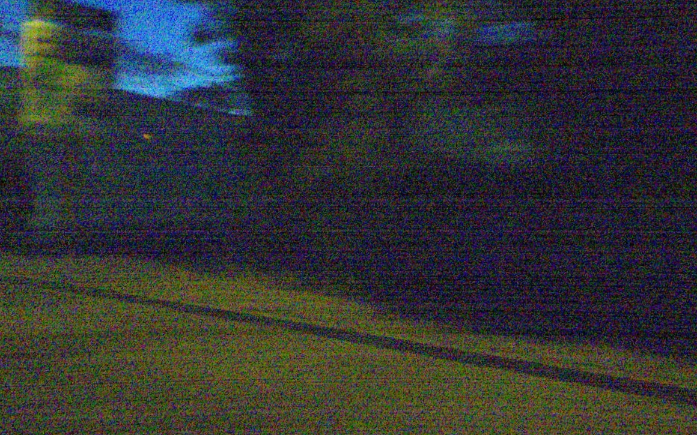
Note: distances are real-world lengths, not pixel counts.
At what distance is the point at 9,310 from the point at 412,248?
5195mm

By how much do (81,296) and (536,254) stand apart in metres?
6.20

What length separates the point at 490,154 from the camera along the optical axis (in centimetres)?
896

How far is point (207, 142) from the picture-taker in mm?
21864

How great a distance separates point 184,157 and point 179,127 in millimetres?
1016

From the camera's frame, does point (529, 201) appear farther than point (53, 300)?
No

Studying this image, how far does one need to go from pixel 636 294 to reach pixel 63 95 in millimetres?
12299

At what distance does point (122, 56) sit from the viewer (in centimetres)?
1409

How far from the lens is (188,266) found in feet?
35.6

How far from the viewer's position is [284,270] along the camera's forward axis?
9.27m

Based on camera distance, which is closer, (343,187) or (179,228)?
(343,187)

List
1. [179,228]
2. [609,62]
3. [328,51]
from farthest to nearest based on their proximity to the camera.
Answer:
[179,228] > [328,51] > [609,62]

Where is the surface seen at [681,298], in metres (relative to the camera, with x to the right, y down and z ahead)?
(3.10, 0.72, 5.44)

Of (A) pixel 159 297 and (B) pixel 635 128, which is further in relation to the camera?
(A) pixel 159 297

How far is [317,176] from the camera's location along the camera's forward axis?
28.1ft

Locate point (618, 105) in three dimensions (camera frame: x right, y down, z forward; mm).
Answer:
(2541, -1019, 5420)

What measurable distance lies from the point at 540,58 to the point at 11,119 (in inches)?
563

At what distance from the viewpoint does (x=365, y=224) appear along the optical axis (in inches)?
332

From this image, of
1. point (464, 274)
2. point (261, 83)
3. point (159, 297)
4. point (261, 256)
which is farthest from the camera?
point (261, 83)

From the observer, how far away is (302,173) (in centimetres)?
901

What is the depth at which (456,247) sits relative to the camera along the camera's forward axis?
27.1 ft

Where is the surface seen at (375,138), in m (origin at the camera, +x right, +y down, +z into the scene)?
(0.41, -1.13, 8.68)

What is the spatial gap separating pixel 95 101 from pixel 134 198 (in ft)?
19.3
